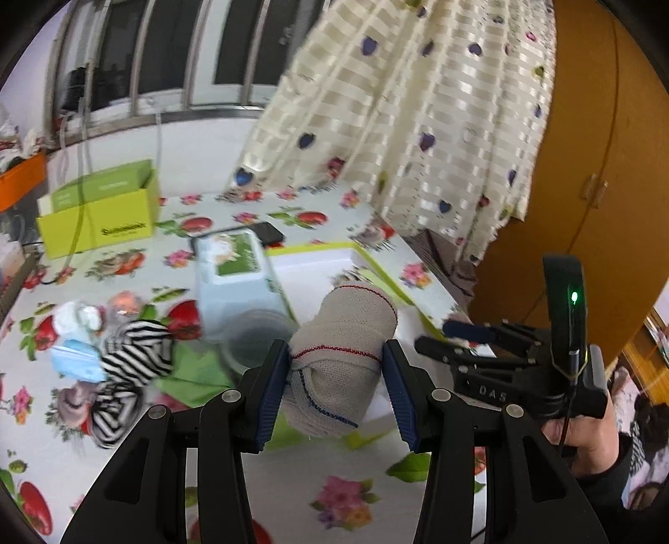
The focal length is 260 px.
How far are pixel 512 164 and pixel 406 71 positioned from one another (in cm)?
47.7

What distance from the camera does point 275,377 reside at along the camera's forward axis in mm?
91

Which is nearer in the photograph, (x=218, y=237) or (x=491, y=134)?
(x=218, y=237)

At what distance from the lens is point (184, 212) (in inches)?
18.86

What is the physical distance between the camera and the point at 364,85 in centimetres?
45.3

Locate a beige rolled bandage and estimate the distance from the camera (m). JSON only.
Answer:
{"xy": [341, 360], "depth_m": 0.102}

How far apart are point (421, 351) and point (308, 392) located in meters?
0.15

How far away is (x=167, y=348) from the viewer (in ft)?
0.70

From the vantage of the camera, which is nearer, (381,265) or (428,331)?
(428,331)

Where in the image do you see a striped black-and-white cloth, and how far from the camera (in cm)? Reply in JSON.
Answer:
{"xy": [130, 364], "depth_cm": 18.2}

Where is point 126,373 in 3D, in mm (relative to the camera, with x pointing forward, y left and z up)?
(176, 198, -88)

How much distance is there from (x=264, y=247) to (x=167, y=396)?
0.29 metres

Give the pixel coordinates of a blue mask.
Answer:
[75, 364]

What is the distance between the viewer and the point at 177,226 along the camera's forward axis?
43.3 cm

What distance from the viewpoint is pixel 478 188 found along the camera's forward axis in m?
0.72

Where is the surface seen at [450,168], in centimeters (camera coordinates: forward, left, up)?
(70.1, -37.3, 35.7)

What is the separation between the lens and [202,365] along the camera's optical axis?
21.1 centimetres

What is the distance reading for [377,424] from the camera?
217 millimetres

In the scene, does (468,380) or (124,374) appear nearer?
(468,380)

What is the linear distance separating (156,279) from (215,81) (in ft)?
1.67
